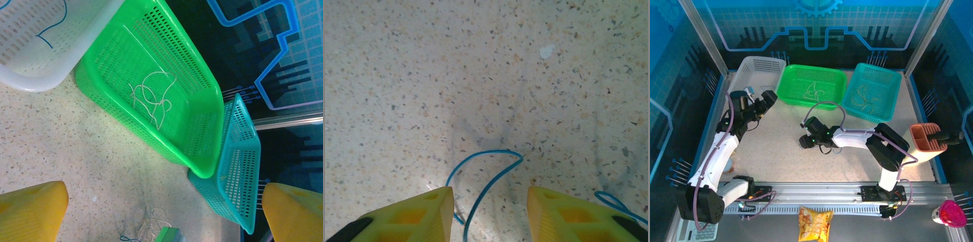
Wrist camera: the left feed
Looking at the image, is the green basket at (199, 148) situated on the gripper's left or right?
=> Right
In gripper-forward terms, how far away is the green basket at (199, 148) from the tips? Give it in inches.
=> 13.1 inches
